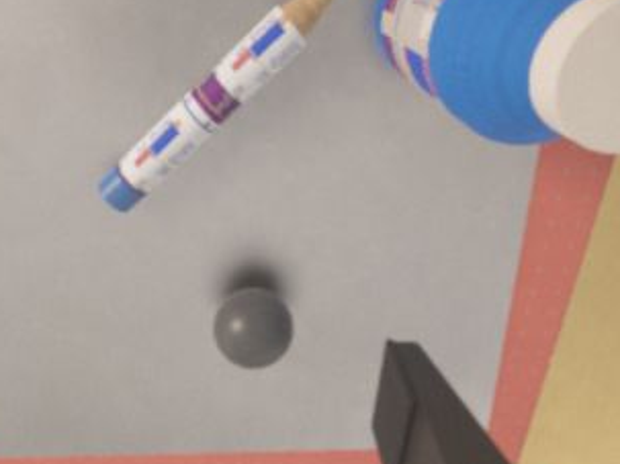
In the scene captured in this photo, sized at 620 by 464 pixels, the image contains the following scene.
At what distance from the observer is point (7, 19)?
0.25 metres

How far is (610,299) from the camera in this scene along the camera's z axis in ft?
4.57

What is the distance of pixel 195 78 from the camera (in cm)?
26.2

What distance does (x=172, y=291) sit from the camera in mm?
301

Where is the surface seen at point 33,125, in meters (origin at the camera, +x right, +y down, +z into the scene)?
(-0.125, -0.047, 0.263)

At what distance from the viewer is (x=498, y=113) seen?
160 millimetres

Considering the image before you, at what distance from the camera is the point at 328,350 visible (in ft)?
1.06

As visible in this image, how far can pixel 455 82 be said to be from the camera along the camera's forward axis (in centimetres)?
16.6

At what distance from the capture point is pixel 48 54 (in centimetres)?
25.2

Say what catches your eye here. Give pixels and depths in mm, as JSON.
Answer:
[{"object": "marker", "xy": [217, 95], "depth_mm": 248}, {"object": "bottle", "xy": [547, 48], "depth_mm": 134}, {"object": "ball", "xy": [252, 328], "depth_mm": 271}]

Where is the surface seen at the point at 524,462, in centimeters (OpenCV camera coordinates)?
(54.3, 60.0, 157.4)
